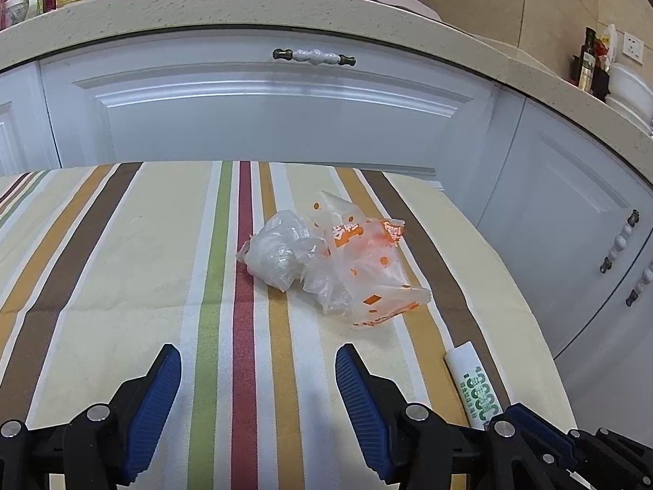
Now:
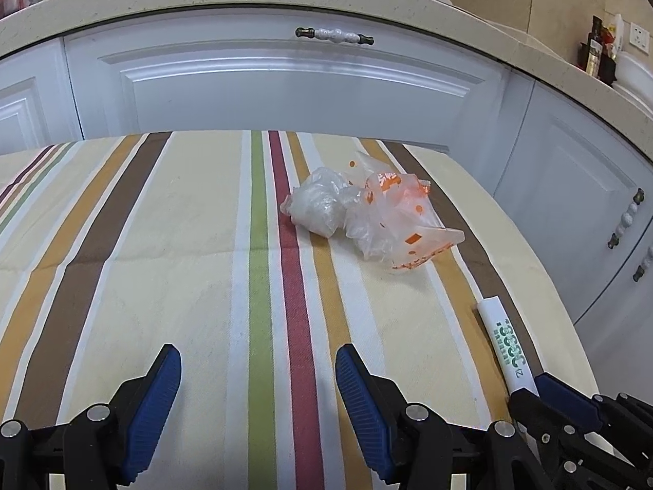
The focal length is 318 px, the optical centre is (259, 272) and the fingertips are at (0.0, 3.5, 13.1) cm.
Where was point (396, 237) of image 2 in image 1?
[352, 297]
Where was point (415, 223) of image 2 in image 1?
[377, 280]
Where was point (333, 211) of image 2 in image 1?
[289, 264]
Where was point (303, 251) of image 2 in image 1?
[258, 305]
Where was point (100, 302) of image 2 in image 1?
[55, 354]
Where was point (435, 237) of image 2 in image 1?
[397, 297]
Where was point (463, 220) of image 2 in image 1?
[441, 258]
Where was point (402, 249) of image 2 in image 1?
[361, 308]
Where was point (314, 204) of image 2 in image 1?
[267, 257]
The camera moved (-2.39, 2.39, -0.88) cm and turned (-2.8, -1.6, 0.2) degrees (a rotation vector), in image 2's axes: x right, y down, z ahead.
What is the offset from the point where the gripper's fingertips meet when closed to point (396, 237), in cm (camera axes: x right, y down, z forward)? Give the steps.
Match in image 1: (352, 297)
Lens distortion: small
With the camera's turn undone = (352, 297) rotated by (2.8, 1.6, -0.2) degrees = (362, 281)
Parallax in y = 281 − 237 = 44 px
Pixels from centre = 281 − 272 = 9 px
Depth = (focal length × move down − pixels from centre × move ahead) / parallax = (318 × 2.39 − 9 × (-0.88)) / 44 = (760.02 − (-7.92)) / 44 = 767.94 / 44 = 17.5 cm
Right of the camera ≈ 8.1 cm
Down from the camera ≈ -2.0 cm
Offset = (right, down, depth) − fingertips = (8.1, -2.0, 17.5) − (0.0, 3.5, 13.1) = (8.1, -5.5, 4.4) cm
Between the fingers? no
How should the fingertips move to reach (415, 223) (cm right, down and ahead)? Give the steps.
Match in image 1: (377, 280)
Lens distortion: too large to triangulate
Estimated depth ≈ 16.8 cm
Right of the camera ≈ 9.1 cm
Down from the camera ≈ -2.9 cm
Offset = (right, down, depth) − fingertips = (9.1, -2.9, 16.8) − (0.0, 3.5, 13.1) = (9.1, -6.4, 3.7) cm
Between the fingers? no
